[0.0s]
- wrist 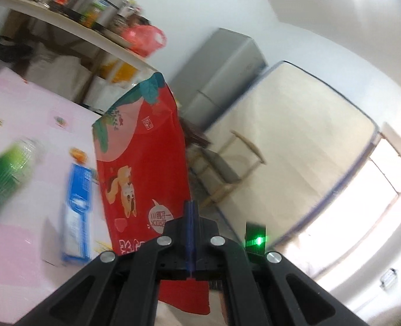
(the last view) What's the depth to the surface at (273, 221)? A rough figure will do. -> 149 cm.
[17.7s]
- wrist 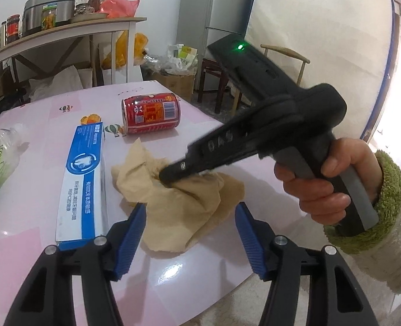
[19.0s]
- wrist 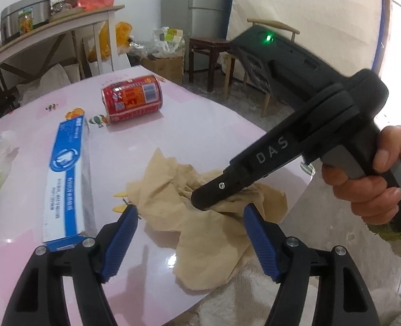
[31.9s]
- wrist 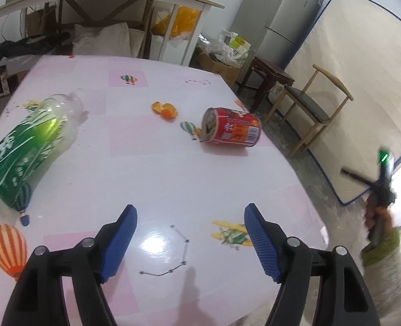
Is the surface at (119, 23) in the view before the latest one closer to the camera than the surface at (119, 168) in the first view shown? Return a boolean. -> False
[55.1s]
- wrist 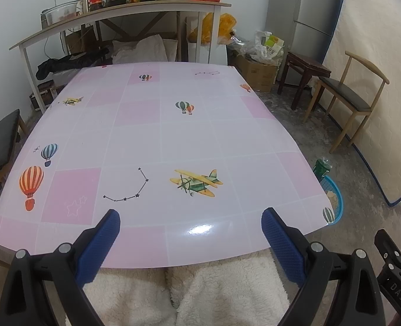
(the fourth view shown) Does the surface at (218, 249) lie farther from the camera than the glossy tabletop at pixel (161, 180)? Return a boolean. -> False
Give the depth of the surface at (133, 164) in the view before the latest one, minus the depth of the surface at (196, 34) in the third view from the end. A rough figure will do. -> -123 cm.
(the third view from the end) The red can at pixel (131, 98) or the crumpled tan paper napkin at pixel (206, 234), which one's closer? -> The crumpled tan paper napkin.
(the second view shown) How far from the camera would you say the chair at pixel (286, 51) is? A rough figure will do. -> 110 cm.
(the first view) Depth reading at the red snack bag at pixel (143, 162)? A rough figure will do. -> 14 cm.
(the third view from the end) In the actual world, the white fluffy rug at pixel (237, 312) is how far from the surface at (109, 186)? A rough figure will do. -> 19 cm.
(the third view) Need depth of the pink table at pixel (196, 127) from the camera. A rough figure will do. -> 27 cm.
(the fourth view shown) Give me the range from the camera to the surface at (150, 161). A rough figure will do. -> 25 cm.
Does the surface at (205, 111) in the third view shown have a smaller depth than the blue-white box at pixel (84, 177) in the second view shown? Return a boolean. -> False
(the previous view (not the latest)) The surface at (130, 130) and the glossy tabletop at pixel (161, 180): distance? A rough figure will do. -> 10 cm.
